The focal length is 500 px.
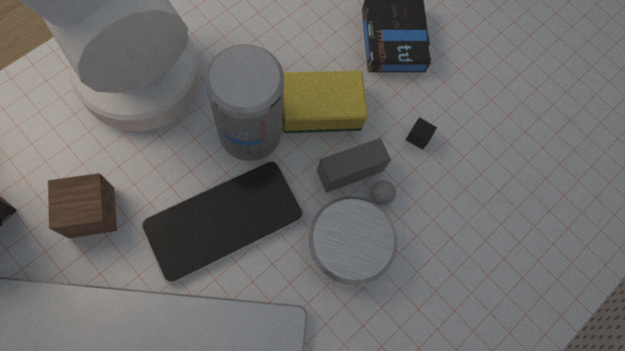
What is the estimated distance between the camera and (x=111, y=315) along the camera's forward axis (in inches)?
17.83

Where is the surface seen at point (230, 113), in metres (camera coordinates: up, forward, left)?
(0.052, 0.413, 0.068)

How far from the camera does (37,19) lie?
1230mm

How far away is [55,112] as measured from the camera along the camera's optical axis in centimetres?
52.2

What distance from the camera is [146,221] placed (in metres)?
0.486

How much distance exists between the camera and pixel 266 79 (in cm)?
41.7

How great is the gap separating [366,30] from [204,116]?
8.13 inches

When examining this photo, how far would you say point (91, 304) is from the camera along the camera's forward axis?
0.454m

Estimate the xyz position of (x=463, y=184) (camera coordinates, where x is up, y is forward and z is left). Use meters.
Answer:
(-0.010, 0.533, -0.161)

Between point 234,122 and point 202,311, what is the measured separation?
0.583 ft

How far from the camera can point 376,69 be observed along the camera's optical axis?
559 millimetres

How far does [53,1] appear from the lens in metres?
0.344

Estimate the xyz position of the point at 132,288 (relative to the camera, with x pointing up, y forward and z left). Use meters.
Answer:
(-0.107, 0.473, 0.171)

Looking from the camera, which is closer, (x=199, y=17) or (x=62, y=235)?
(x=62, y=235)

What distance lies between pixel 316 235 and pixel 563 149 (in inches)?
11.86

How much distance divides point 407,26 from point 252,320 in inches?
13.93

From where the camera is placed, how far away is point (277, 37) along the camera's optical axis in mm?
572

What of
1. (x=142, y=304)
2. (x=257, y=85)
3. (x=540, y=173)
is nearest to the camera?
(x=257, y=85)

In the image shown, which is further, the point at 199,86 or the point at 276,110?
the point at 199,86

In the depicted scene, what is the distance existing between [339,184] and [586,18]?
38.6cm

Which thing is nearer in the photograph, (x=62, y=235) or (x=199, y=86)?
(x=62, y=235)

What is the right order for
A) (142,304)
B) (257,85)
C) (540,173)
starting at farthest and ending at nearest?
(540,173) → (142,304) → (257,85)

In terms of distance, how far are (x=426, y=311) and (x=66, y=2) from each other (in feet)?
1.330
